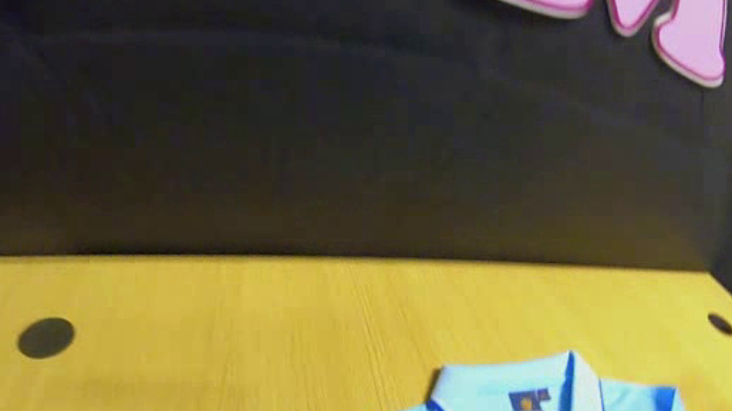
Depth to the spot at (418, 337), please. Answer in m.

Depth: 0.399 m.

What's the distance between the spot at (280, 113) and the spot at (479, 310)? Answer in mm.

It comes to 291 mm.

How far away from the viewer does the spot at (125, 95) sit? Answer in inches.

It's about 11.4 in away.

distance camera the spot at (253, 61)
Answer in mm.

The depth is 296 mm.

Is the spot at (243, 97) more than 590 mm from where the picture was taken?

no

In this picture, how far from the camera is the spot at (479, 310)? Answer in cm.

The spot at (479, 310) sits about 45.3 cm away.

